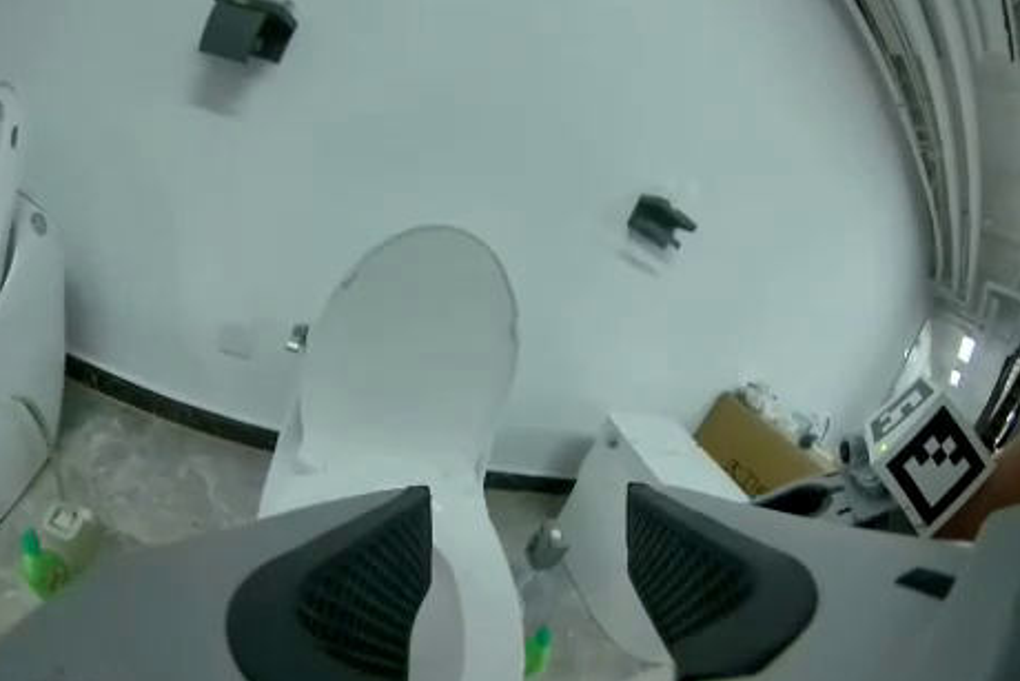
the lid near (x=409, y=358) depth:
0.541 meters
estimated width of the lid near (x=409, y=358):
0.347 meters
